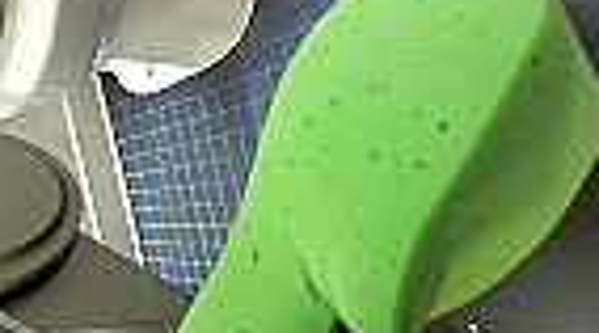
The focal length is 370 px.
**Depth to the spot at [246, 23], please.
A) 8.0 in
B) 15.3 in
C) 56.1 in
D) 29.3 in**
D

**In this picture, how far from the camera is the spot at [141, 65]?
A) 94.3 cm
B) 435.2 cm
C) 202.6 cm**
A

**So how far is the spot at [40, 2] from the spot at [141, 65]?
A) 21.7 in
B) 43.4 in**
A

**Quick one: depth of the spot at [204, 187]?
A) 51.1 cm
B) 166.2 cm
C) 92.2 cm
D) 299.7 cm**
C

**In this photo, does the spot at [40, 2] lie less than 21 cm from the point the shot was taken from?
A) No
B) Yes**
A

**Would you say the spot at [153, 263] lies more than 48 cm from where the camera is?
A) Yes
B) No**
A

